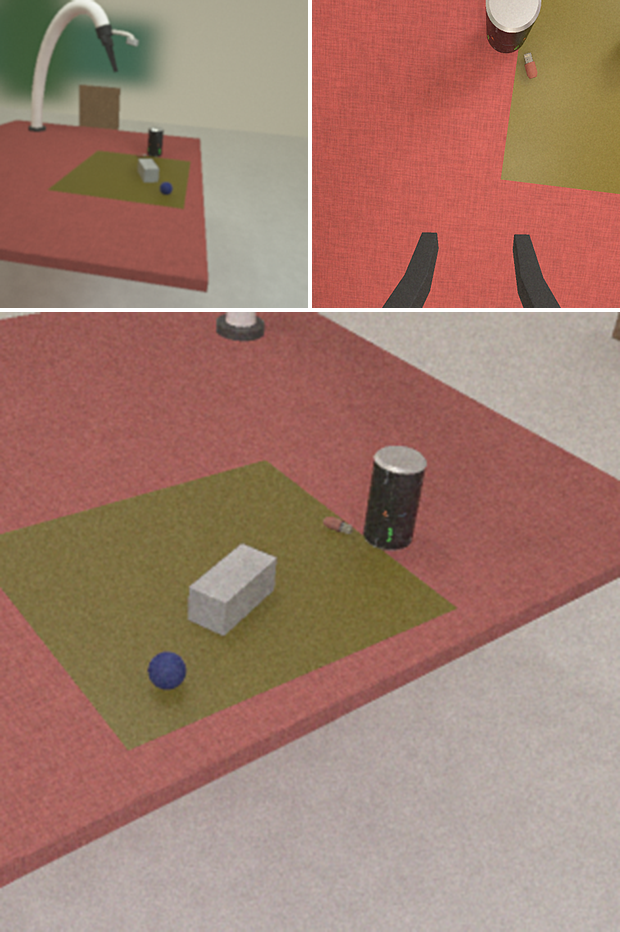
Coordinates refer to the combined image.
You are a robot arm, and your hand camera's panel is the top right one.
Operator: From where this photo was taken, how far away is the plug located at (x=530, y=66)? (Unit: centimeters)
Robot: 40.5
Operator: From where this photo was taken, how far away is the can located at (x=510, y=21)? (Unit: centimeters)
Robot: 29.7
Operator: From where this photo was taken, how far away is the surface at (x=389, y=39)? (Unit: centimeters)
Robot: 43.3
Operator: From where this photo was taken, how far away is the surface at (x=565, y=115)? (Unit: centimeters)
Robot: 42.7
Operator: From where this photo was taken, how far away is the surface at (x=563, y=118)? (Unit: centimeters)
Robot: 42.8
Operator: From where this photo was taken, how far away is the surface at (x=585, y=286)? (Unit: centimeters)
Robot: 47.8
